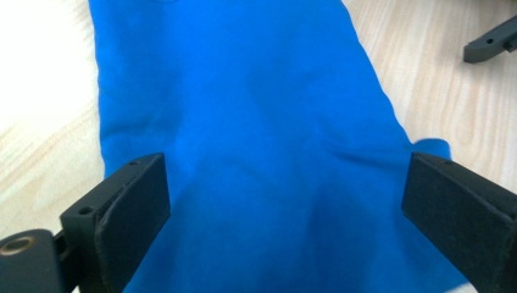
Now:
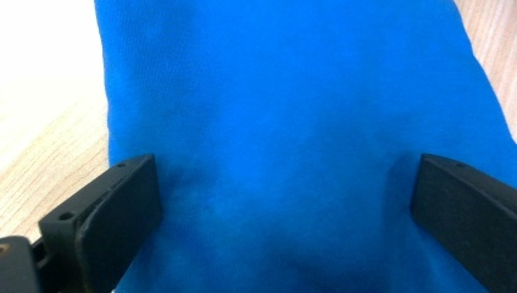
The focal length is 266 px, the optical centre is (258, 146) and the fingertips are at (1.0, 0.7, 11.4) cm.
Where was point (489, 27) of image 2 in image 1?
[376, 25]
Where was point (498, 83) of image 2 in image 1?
[380, 65]
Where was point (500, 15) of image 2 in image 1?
[385, 16]
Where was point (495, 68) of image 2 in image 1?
[379, 54]
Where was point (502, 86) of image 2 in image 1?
[383, 66]
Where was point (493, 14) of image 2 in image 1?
[380, 14]
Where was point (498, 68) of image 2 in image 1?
[381, 54]
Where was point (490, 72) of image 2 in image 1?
[375, 57]
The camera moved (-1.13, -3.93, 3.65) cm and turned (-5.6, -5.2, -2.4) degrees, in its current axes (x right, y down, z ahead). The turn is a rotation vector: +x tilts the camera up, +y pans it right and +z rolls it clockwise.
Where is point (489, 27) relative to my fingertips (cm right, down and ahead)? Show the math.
Same point in image 1: (376, 25)
Lens distortion: small
With the camera's turn undone = (376, 25) rotated by (5.6, 5.2, 2.4) degrees = (420, -9)
Shift in x = 420 - 489 = -69 px
Pixels from centre = 420 - 258 = 162 px
Depth = (focal length · move right - pixels from centre · move ahead) / shift = (266 · (-1.13) - 162 · 3.65) / (-69) = (-300.58 - 591.3) / (-69) = -891.88 / (-69) = 12.9 cm
Right of the camera = (x - centre x) · depth / focal length = (489 - 258) · 12.9 / 266 = 11.2 cm
Down from the camera = (y - centre y) · depth / focal length = (27 - 146) · 12.9 / 266 = -5.8 cm
Offset = (right, down, depth) - fingertips = (11.2, -5.8, 12.9) - (1.0, 0.7, 11.4) = (10.2, -6.5, 1.5) cm
Between the fingers? no
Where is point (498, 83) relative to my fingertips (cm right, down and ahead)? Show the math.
Same point in image 1: (380, 65)
Lens distortion: small
With the camera's turn undone = (380, 65) rotated by (5.6, 5.2, 2.4) degrees = (420, 37)
Shift in x = 420 - 498 = -78 px
Pixels from centre = 420 - 258 = 162 px
Depth = (focal length · move right - pixels from centre · move ahead) / shift = (266 · (-1.13) - 162 · 3.65) / (-78) = (-300.58 - 591.3) / (-78) = -891.88 / (-78) = 11.4 cm
Right of the camera = (x - centre x) · depth / focal length = (498 - 258) · 11.4 / 266 = 10.3 cm
Down from the camera = (y - centre y) · depth / focal length = (83 - 146) · 11.4 / 266 = -2.7 cm
Offset = (right, down, depth) - fingertips = (10.3, -2.7, 11.4) - (1.0, 0.7, 11.4) = (9.3, -3.4, 0.0) cm
Between the fingers? no
